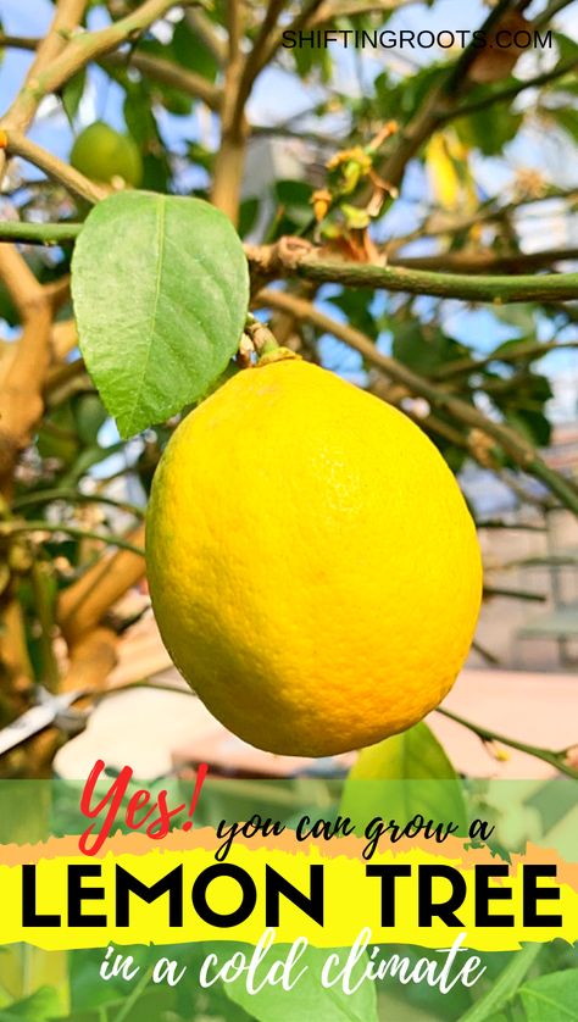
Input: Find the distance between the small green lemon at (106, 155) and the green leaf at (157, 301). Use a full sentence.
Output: As the crow flies, the small green lemon at (106, 155) to the green leaf at (157, 301) is 25.0 centimetres.
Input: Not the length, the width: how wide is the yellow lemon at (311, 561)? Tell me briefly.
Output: The yellow lemon at (311, 561) is approximately 7.5 centimetres in width.
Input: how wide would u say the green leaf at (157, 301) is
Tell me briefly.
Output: Width-wise, the green leaf at (157, 301) comes in at 3.8 centimetres.
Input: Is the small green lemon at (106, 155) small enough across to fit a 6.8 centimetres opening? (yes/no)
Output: Yes
